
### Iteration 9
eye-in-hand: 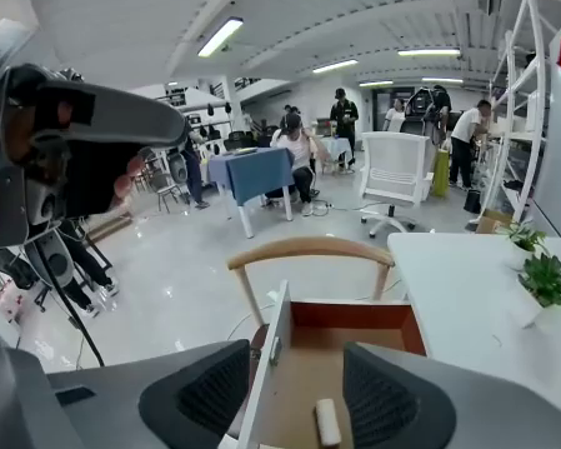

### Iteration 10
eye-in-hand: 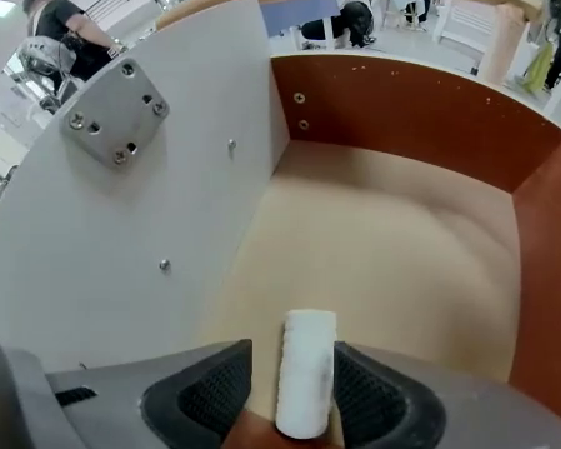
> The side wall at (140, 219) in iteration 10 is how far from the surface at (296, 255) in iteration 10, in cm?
~11.6cm
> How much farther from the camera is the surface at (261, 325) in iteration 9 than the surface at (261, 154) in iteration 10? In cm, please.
36.9cm
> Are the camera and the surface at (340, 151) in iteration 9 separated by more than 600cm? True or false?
false
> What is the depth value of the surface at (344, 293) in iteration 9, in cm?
~110.5cm
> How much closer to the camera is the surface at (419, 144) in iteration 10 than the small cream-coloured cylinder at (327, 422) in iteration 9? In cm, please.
5.7cm
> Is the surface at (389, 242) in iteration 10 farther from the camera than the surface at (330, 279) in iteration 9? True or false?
false
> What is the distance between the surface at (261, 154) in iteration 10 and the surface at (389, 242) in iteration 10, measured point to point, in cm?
~14.1cm
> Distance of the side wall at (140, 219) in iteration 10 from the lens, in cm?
~8.8cm
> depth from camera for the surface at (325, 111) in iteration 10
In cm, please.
~17.8cm
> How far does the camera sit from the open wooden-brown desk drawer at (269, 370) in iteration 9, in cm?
~23.2cm
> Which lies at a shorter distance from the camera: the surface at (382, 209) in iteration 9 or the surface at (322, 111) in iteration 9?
the surface at (382, 209) in iteration 9
